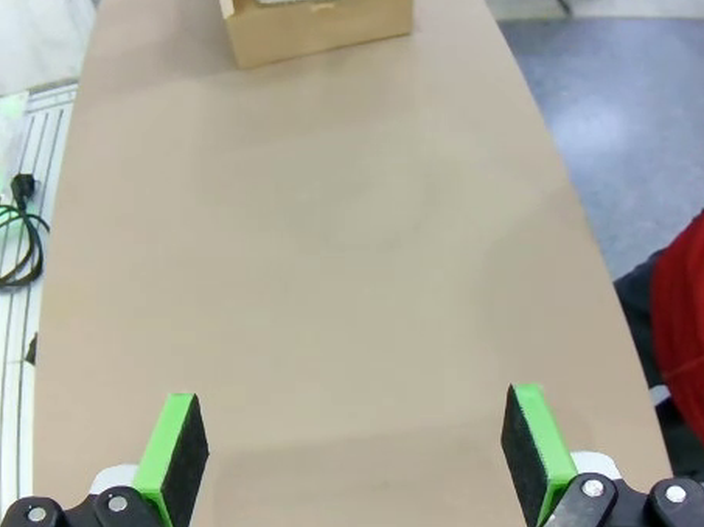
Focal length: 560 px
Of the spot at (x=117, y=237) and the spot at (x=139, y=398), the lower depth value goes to the spot at (x=139, y=398).
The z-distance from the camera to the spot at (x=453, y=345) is 51.3 centimeters.
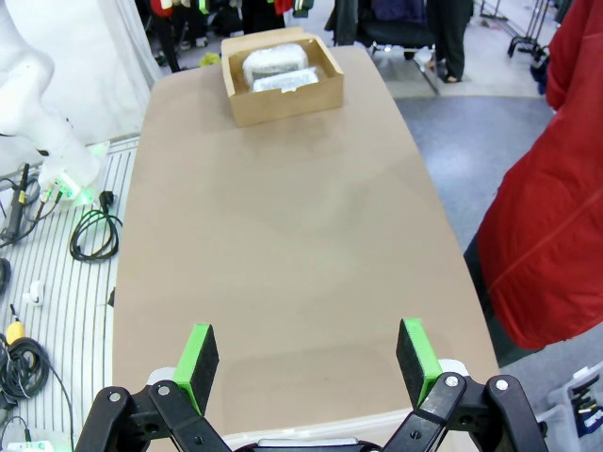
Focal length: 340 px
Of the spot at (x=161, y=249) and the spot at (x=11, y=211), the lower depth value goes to the spot at (x=161, y=249).
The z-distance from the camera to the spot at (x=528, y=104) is 210.7 centimeters.
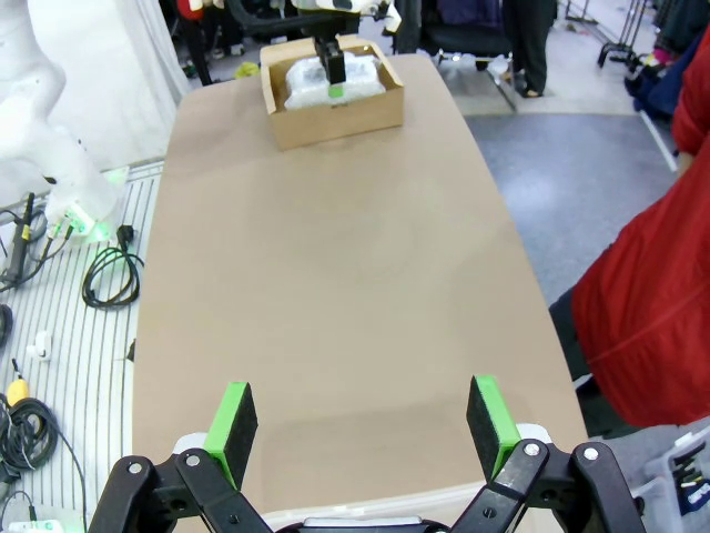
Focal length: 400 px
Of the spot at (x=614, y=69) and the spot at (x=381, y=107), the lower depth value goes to the spot at (x=381, y=107).
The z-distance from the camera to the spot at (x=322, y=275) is 57.4 centimeters.
